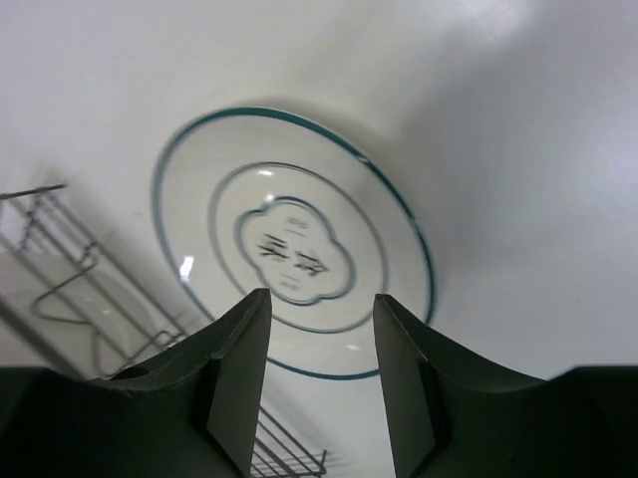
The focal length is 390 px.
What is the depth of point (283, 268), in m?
0.282
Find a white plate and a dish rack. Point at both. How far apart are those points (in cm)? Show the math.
White plate: pixel (266, 201), depth ≈ 25.7 cm
Dish rack: pixel (38, 224), depth ≈ 40.6 cm
Gap in the image plane ≈ 26.2 cm
Depth gap = 40.6 - 25.7 = 14.9 cm
Total distance = sqrt(gap in the image plane^2 + depth gap^2) = sqrt(26.2^2 + 14.9^2) = 30.1 cm
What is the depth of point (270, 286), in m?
0.298
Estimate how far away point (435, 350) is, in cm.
8.9
